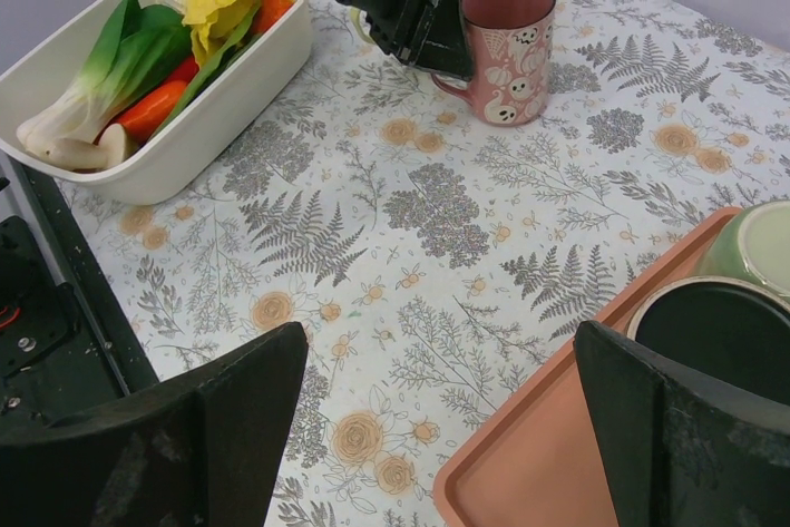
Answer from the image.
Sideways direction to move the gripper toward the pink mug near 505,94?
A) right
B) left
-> A) right
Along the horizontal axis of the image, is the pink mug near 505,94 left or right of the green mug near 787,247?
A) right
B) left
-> B) left
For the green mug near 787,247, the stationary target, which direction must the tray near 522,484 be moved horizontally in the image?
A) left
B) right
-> B) right
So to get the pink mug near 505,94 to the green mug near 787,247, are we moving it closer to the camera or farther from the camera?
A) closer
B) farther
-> A) closer
